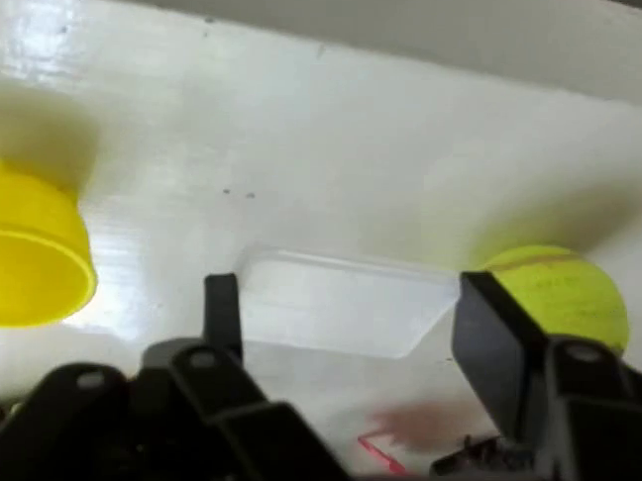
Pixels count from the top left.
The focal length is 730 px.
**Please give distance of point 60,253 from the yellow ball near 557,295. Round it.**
Close to 18 cm.

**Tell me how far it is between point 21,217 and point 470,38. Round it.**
Somewhere around 15 cm.

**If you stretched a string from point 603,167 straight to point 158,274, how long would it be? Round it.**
Around 17 cm.

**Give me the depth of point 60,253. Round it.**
Around 24 cm.

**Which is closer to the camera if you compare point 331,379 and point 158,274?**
Point 158,274.

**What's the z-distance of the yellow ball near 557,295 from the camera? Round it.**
The depth is 29 cm.

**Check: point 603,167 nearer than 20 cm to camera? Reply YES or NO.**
NO

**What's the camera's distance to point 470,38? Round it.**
Depth: 24 cm.

